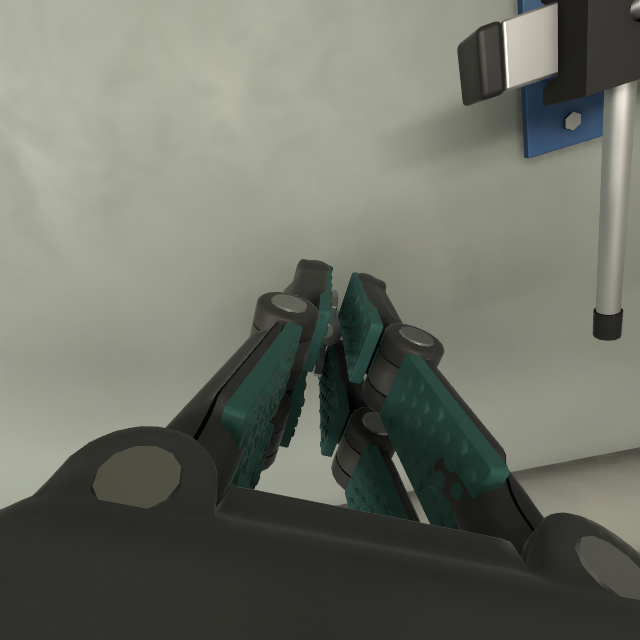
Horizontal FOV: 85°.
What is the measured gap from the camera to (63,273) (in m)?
0.26

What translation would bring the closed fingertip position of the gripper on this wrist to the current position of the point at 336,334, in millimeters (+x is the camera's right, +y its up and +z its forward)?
(5, 3, 11)

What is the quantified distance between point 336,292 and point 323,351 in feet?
0.08

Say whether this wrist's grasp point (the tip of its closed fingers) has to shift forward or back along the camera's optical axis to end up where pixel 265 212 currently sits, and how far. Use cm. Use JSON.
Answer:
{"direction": "forward", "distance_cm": 11.4}

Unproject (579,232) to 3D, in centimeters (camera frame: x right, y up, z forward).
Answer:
(18.4, 6.2, 24.7)

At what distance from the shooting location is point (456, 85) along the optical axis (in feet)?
0.69

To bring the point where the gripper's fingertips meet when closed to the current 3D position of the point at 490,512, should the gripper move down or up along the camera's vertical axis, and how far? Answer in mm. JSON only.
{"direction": "down", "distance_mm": 21}

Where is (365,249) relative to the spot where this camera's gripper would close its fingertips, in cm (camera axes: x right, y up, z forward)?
(3.1, 6.0, 12.4)

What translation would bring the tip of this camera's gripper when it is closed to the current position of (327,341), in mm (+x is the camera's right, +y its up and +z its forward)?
(1, 0, 13)

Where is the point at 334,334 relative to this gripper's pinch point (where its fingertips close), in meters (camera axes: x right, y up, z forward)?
(0.004, 0.003, 0.011)

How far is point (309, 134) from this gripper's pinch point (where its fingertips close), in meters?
0.16

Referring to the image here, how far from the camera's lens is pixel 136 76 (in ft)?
0.69

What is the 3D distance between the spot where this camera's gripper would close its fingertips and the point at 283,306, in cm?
4.9

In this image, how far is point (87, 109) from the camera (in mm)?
217

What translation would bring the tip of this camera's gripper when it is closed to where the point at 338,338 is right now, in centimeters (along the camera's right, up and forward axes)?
(0.6, 0.2, 1.2)

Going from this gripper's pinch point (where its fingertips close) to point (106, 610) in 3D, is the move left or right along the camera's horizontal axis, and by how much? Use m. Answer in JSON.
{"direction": "left", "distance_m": 0.017}

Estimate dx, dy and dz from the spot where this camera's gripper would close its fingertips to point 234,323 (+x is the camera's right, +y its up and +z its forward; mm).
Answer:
(-70, 6, 151)

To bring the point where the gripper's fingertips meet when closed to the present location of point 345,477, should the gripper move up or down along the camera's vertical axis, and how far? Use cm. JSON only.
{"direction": "down", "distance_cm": 3.8}

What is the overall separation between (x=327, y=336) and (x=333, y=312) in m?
0.02
